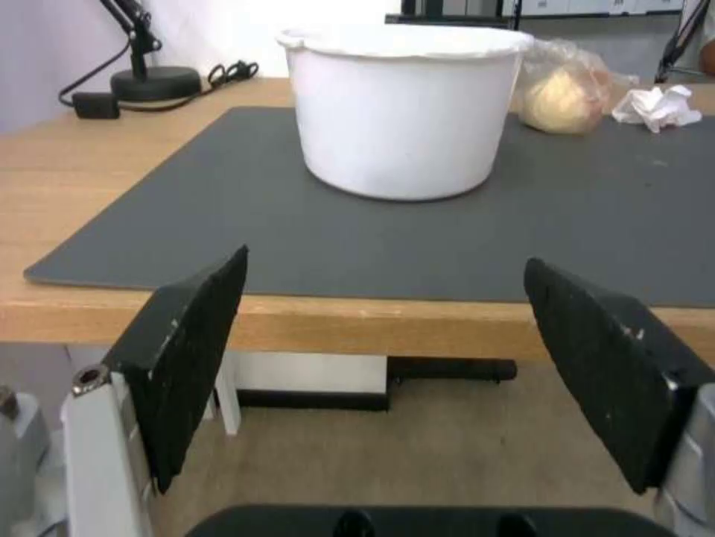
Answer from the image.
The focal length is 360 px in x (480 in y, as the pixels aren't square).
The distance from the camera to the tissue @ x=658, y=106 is 0.462 m.
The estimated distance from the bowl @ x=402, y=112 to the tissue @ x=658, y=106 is 0.420 m.
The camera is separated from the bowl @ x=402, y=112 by 0.256 m.
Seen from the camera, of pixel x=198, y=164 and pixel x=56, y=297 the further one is pixel x=198, y=164.
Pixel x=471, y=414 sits 1.159 m from the camera.
